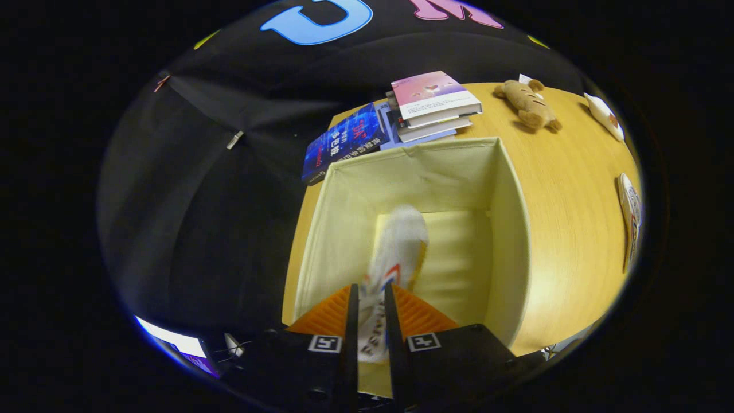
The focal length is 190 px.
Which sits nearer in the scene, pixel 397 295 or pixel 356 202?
pixel 397 295

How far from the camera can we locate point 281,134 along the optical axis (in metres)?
0.724

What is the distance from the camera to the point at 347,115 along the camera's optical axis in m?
0.604

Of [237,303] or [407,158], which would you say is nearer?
[407,158]

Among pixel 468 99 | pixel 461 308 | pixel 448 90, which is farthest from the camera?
pixel 448 90

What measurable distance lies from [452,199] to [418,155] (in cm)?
11.3

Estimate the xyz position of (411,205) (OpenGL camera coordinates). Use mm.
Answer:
(63, 15, -296)

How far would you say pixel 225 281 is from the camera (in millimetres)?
513

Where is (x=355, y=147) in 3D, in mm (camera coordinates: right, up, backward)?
(-36, 166, -388)

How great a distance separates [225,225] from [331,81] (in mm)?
735

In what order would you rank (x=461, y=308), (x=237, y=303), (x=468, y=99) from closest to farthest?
(x=461, y=308) → (x=468, y=99) → (x=237, y=303)

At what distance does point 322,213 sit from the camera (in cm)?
20.8

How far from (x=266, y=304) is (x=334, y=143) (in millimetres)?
772

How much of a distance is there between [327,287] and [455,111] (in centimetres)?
38.7

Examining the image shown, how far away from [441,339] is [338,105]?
2.668 ft

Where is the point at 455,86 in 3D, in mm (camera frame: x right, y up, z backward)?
(185, 324, -291)

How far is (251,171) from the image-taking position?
68.5cm

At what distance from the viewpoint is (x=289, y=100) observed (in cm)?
57.6

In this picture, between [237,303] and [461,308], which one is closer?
[461,308]

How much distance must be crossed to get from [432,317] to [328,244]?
0.156 meters

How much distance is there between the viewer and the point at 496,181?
0.186 metres

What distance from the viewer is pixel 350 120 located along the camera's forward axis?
0.454m

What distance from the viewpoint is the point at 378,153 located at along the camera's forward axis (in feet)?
0.646
